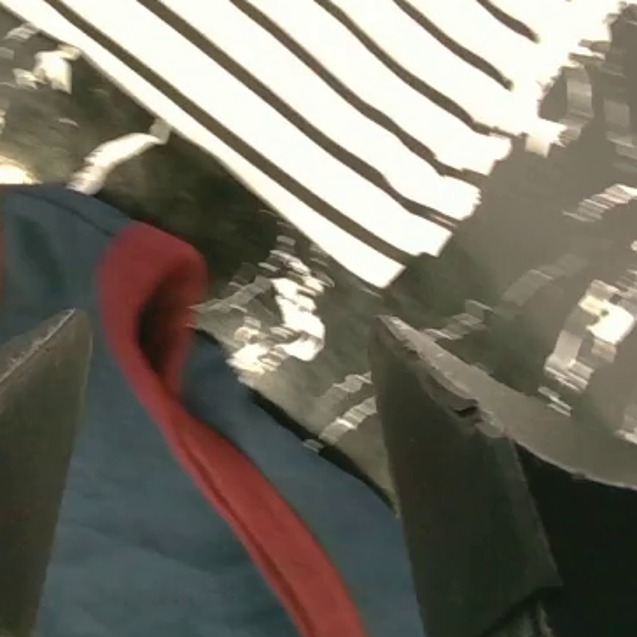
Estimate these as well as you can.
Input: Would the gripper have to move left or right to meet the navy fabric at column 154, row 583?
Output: left
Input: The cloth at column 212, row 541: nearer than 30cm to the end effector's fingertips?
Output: yes
